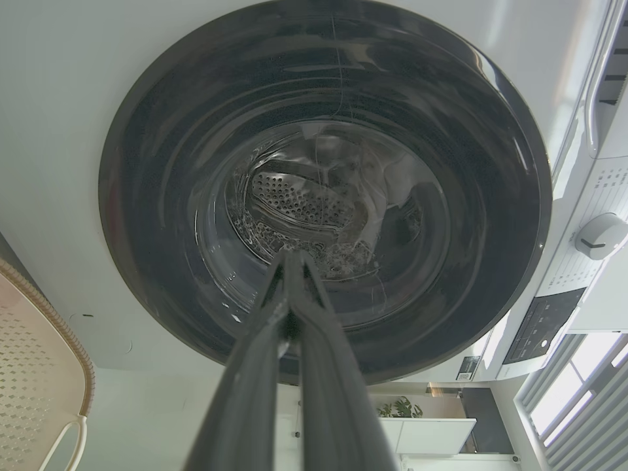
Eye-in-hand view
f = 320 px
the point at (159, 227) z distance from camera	0.352 m
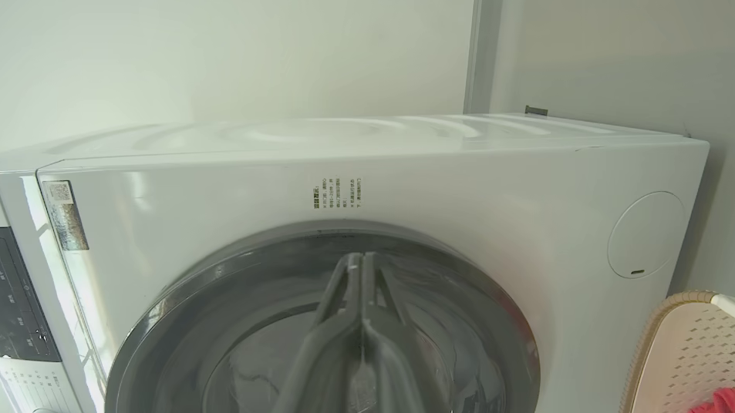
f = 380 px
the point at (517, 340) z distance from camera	0.410 m
